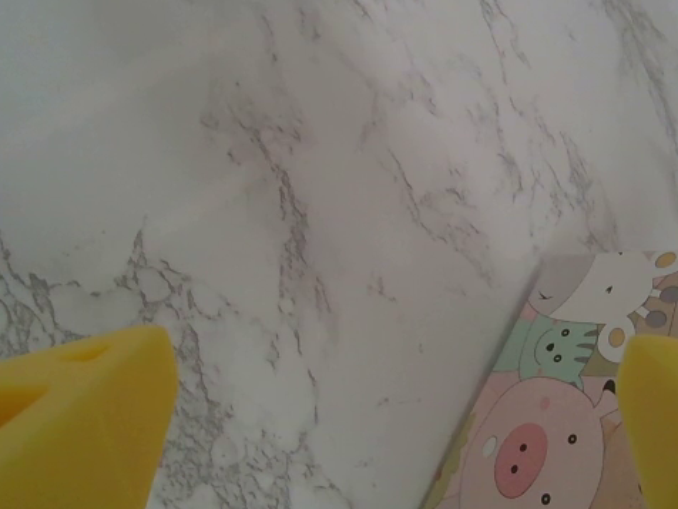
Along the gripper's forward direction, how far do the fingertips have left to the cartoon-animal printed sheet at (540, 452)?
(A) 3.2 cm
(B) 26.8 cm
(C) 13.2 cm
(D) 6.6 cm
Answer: (D)
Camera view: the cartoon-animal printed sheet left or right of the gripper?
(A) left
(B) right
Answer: (B)
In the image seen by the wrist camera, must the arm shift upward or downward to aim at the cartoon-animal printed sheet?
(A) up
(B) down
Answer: (B)
